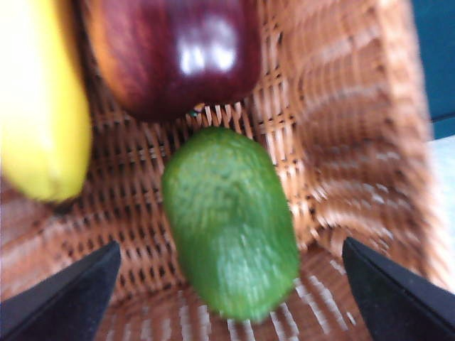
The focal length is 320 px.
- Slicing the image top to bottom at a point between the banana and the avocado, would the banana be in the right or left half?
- left
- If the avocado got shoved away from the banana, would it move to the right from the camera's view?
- yes
